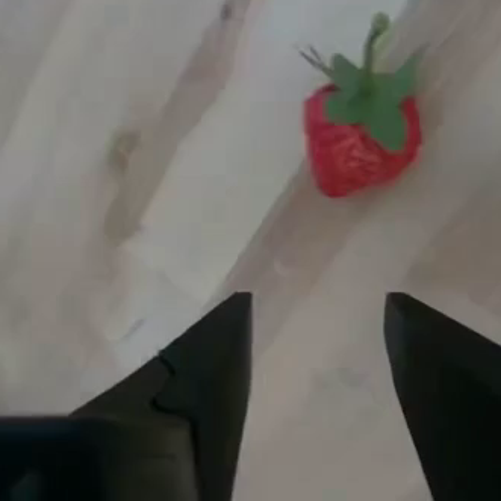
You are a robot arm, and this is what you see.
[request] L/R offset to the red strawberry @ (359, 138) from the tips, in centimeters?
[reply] 1.2 right
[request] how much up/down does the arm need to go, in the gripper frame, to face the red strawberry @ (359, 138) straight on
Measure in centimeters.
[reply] 3.4 up
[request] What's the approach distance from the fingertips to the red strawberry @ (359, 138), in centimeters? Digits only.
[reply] 4.0
